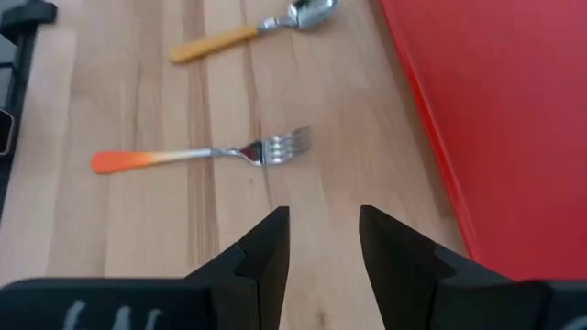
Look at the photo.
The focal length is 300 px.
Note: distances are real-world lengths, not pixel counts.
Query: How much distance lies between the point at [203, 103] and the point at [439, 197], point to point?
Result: 23.1 cm
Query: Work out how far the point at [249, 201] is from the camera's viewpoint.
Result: 25.6 cm
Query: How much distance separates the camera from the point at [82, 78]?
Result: 30.5 cm
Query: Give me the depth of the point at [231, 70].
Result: 30.2 cm
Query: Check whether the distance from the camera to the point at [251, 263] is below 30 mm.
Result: no
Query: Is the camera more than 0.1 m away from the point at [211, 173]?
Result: yes
